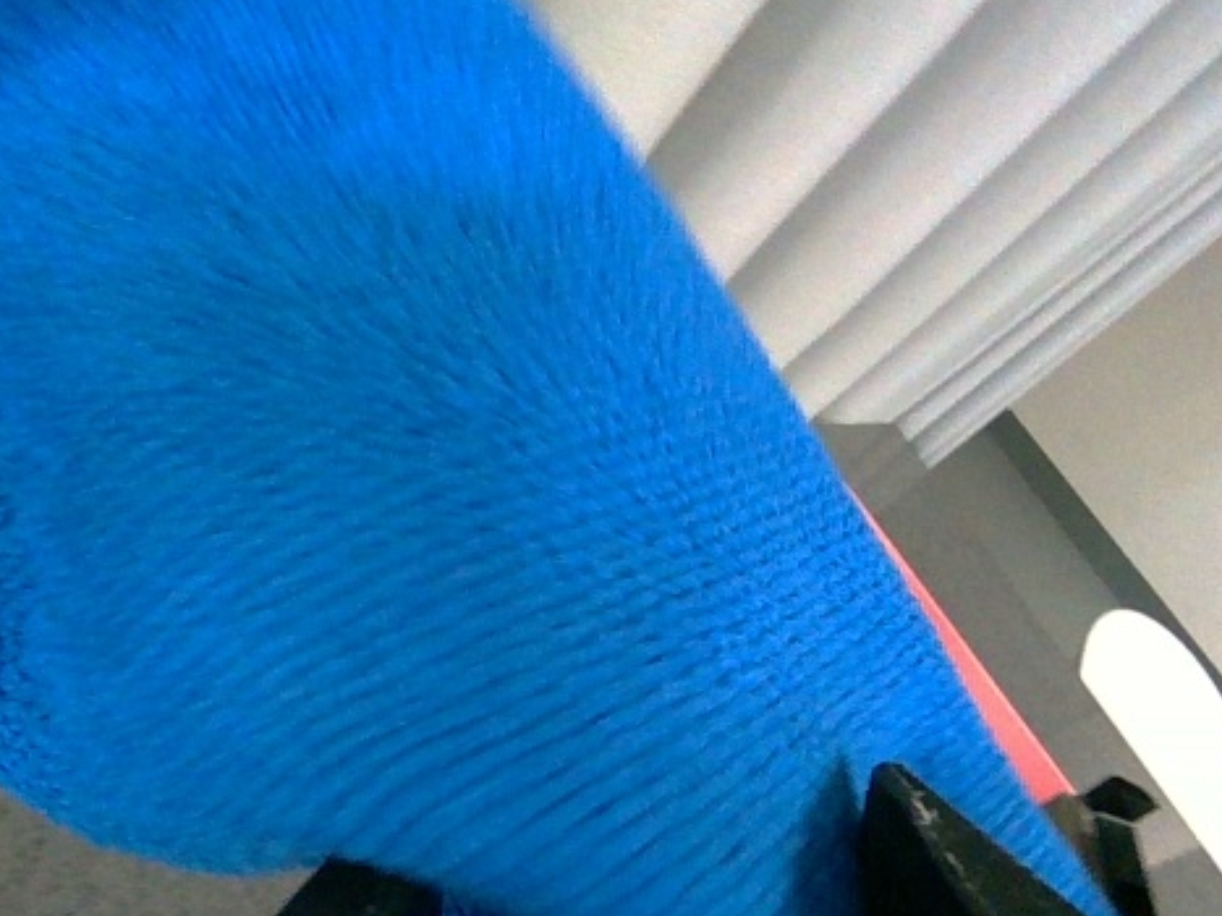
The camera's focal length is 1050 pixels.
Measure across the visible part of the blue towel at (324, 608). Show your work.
Actual size ~ 8.1 cm
Endpoints: (102, 840), (686, 233)
Size in pixels = sqrt((686 - 102)**2 + (840 - 233)**2) = 842 px
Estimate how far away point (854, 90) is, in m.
0.55
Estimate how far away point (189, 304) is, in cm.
8.9
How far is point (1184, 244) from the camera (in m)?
0.84
